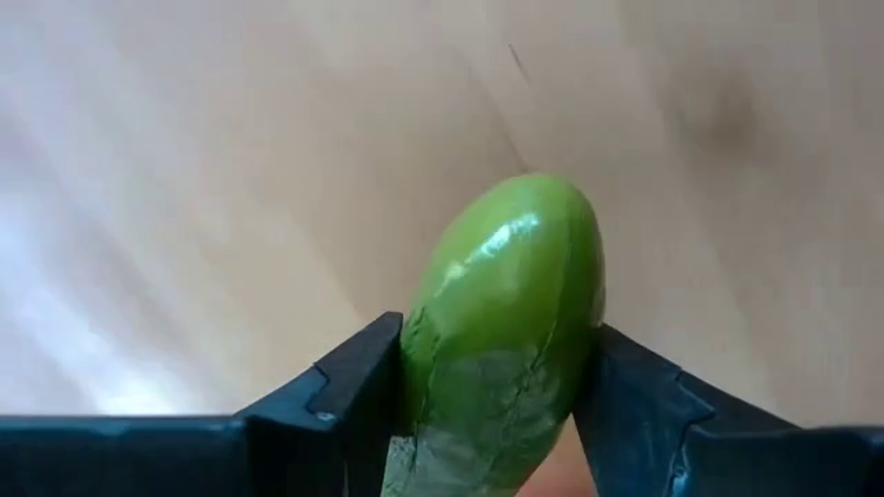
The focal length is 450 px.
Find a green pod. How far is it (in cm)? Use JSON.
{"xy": [504, 318], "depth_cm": 7.5}
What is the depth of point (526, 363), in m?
0.08
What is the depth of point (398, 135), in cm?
16.8
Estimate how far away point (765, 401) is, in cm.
18.3
